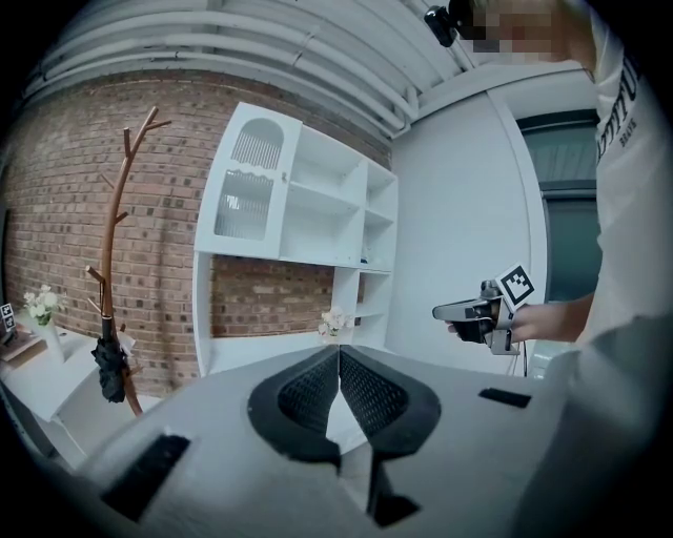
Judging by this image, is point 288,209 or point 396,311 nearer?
point 288,209

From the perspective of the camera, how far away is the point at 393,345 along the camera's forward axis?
4.193 ft

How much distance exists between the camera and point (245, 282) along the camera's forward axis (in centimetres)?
79.8

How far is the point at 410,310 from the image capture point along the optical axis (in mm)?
1200

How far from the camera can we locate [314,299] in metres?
1.033

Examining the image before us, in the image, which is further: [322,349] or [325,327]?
[325,327]

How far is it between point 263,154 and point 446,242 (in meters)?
1.225

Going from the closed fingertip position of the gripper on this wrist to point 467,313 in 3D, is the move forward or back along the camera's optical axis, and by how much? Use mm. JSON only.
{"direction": "forward", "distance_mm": 116}

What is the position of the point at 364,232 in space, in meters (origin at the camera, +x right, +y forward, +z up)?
(0.203, 1.127, 0.260)

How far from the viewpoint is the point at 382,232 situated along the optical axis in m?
1.036

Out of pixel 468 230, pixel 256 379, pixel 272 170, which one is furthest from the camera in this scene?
pixel 468 230

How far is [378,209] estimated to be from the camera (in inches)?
42.92

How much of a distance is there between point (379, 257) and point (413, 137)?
1.338m

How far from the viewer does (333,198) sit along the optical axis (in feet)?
2.352

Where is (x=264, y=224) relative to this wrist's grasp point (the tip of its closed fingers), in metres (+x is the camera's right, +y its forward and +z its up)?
(-0.272, 0.436, 0.216)

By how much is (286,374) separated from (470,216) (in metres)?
1.314

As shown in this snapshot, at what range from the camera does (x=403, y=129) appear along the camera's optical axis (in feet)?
3.574

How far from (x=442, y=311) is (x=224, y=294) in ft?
3.044

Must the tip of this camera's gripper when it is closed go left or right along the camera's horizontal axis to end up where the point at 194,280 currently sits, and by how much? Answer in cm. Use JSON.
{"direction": "left", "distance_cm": 49.2}

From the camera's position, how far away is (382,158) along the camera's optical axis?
1345 millimetres

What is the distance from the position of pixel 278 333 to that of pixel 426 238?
126.6 cm

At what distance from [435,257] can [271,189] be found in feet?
3.747

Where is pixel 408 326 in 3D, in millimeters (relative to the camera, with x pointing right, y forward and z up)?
(589, 1193, -473)

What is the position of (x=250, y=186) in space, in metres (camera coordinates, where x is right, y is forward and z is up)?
(-0.315, 0.508, 0.303)

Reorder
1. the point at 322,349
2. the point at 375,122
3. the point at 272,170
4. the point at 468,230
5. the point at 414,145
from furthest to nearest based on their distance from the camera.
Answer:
the point at 414,145, the point at 375,122, the point at 468,230, the point at 272,170, the point at 322,349

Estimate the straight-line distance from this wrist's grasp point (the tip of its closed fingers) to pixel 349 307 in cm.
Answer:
75.4
